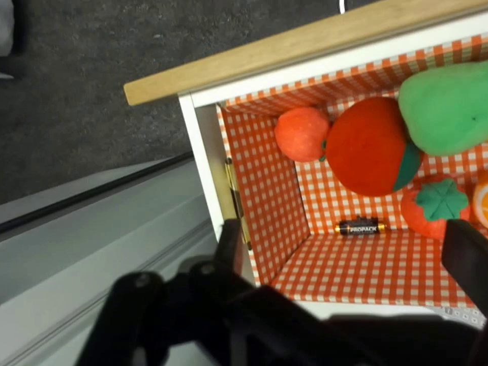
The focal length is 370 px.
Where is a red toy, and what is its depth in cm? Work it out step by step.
Pixel: (366, 147)
Edges: (350, 107), (392, 192)
Size in pixels = sqrt((392 - 350)^2 + (192 - 107)^2) = 95 px
Actual size ≈ 7.7 cm
Depth = focal length * actual size / size in pixels = 370 * 7.7 / 95 = 30.0 cm
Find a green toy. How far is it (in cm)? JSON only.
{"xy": [471, 104], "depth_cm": 23.4}
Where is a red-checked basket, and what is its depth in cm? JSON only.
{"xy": [267, 193], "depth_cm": 36.0}
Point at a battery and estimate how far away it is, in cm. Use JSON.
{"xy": [361, 226], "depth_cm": 37.9}
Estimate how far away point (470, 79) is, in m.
0.233
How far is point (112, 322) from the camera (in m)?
0.092
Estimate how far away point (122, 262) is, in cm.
39.1
